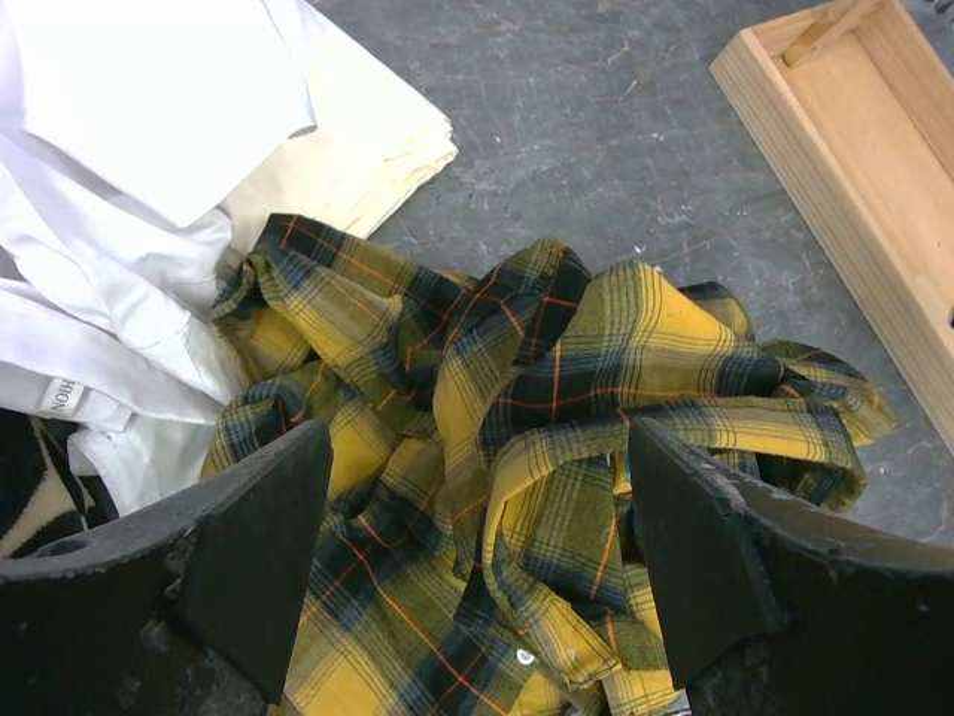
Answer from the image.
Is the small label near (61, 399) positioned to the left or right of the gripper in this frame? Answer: left
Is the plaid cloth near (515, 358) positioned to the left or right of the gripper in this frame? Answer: right
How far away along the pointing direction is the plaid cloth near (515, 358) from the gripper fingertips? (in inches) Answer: roughly 4.8 inches
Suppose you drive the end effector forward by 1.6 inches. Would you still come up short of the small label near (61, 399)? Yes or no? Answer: yes
